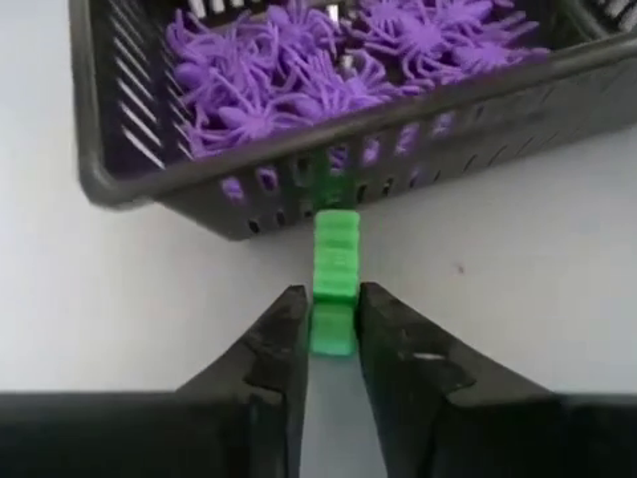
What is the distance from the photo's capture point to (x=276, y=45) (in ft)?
0.437

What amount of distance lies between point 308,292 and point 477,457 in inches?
2.55

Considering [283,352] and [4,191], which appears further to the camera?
[4,191]

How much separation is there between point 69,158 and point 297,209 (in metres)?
0.085

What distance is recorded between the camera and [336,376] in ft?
0.351

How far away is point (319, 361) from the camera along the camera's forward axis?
10.8cm

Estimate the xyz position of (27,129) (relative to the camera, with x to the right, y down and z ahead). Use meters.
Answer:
(-0.101, -0.038, 0.142)

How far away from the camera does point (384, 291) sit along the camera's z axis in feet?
0.333

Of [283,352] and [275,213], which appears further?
[275,213]

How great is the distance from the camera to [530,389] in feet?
0.203

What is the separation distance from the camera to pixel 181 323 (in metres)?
0.114

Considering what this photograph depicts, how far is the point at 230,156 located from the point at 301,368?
41 millimetres

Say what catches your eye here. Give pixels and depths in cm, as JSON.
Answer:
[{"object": "small green trinket", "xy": [333, 259], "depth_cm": 9.4}]

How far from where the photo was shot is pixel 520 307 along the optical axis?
11.1 centimetres

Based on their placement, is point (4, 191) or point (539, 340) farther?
point (4, 191)

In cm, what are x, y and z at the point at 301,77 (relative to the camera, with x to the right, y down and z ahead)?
(-0.5, -4.9, 13.0)

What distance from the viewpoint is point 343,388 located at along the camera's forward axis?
0.347 feet

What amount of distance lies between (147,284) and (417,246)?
0.075 m
